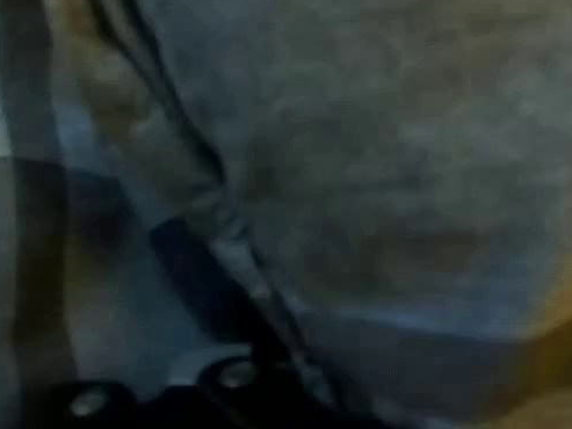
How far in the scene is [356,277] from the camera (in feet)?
0.353

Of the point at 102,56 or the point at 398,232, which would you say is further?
the point at 102,56

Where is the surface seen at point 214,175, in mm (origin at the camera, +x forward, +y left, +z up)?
(121, 10, 5)

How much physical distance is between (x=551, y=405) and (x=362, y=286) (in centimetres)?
3.0

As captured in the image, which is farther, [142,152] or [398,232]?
[142,152]

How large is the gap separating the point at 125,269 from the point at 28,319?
17 mm

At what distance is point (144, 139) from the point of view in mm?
124

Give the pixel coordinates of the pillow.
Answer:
(429, 81)

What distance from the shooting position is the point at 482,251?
9.7 cm

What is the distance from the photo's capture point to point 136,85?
0.122m

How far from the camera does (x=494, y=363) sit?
0.334 feet

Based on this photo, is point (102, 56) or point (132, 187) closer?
point (102, 56)

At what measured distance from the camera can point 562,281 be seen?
9.5cm

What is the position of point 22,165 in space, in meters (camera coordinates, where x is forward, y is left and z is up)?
(0.144, 0.043, 0.008)

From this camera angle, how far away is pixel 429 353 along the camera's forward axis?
106 millimetres

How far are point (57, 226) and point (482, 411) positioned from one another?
7.7cm

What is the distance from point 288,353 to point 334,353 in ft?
0.053

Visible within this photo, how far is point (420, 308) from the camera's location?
104 millimetres
